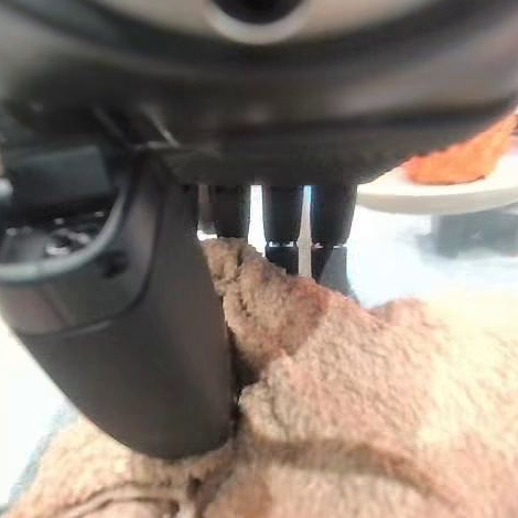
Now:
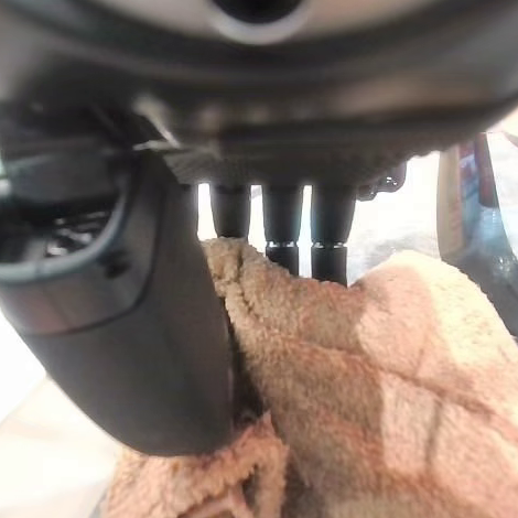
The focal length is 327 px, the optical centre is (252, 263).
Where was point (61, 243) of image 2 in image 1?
on the gripper
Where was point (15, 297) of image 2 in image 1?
on the gripper
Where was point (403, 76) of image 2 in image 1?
on the gripper
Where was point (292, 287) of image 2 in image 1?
moved
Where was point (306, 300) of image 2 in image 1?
moved
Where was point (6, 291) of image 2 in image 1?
on the gripper
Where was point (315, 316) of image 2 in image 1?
moved
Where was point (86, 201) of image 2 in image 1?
on the gripper
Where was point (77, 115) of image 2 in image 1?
on the gripper
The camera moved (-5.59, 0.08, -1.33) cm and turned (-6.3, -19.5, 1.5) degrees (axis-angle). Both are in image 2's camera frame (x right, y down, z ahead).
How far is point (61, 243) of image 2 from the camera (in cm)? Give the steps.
Match in image 1: it moves with the camera, so can't triangulate
Depth ≈ 5.2 cm
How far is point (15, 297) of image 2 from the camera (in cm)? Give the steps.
Match in image 1: it moves with the camera, so can't triangulate
Depth ≈ 4.9 cm
